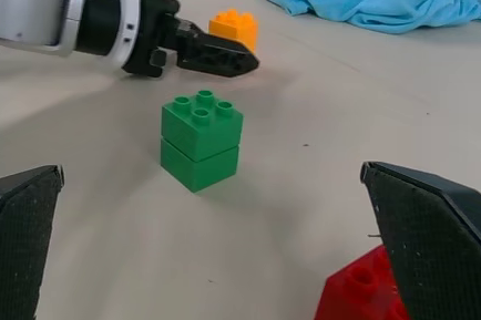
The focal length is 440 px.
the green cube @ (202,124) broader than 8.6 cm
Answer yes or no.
no
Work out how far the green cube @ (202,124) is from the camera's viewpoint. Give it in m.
0.224 m
